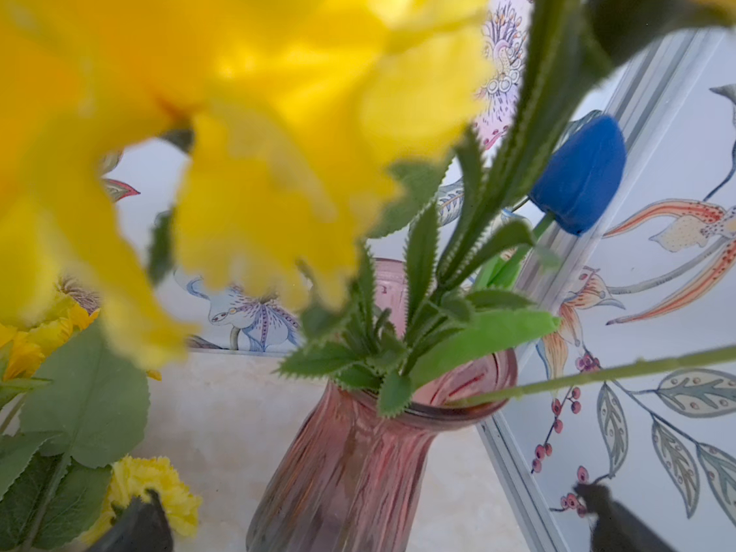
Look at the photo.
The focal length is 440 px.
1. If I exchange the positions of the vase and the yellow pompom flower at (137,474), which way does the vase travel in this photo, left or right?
left
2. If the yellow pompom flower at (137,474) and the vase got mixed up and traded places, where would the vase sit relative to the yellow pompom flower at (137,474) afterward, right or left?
left
